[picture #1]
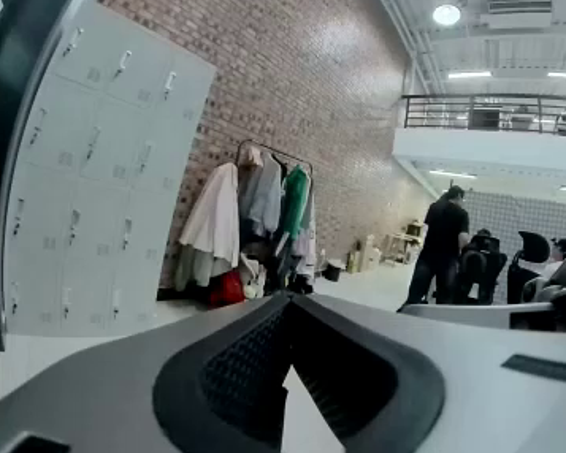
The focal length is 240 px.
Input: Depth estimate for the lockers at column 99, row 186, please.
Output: 1.09 m
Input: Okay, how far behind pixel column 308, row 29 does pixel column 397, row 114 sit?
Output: 2.52 m
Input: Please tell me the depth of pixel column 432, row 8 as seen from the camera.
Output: 3.45 m
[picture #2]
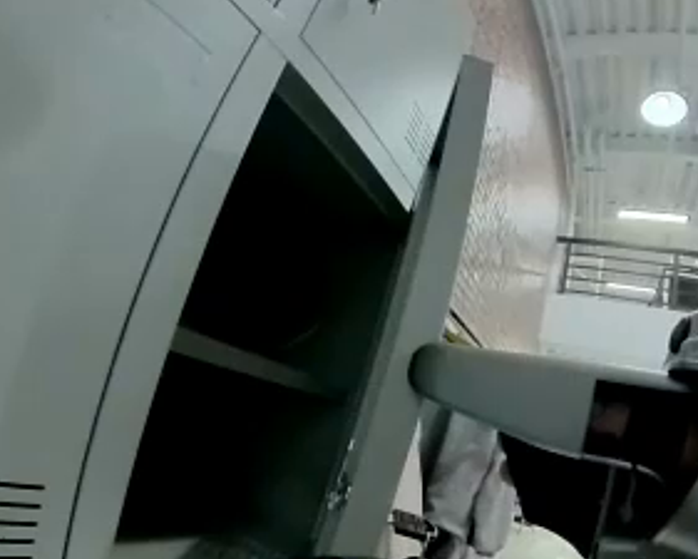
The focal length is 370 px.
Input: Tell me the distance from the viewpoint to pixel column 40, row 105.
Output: 0.15 m
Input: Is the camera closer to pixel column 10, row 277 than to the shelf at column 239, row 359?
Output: yes
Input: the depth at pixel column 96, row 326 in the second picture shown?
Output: 0.17 m
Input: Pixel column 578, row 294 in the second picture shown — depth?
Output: 4.65 m
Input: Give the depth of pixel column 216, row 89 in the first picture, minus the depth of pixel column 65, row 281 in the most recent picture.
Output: 1.62 m
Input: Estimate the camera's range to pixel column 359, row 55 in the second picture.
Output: 0.35 m
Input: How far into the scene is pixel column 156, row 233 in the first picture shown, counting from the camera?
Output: 1.40 m
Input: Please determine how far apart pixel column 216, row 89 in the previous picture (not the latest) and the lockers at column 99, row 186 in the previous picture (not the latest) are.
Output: 1.25 m
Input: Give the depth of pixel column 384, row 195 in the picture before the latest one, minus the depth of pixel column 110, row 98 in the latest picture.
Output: 4.88 m
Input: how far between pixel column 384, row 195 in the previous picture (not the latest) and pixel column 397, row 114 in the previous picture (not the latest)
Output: 1.94 m
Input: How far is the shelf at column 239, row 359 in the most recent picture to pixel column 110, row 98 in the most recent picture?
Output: 0.22 m
